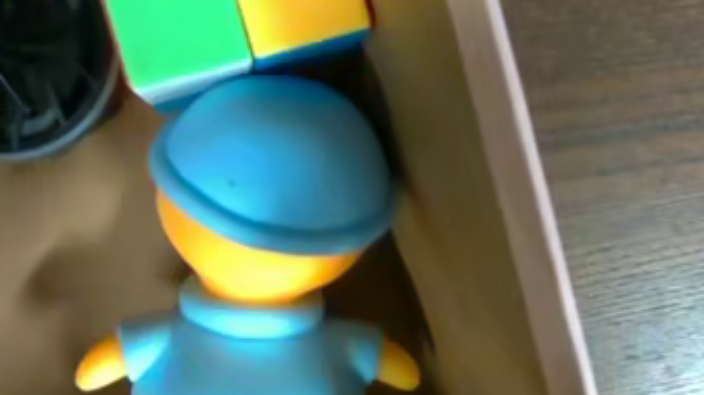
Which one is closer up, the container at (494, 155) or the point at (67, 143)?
The container at (494, 155).
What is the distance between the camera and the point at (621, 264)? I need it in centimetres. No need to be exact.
20cm.
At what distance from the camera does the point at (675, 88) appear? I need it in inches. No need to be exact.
8in.
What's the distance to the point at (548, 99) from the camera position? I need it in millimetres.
198mm.
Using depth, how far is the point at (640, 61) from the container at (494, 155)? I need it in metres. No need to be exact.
0.12m.
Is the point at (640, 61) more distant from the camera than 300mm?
No.
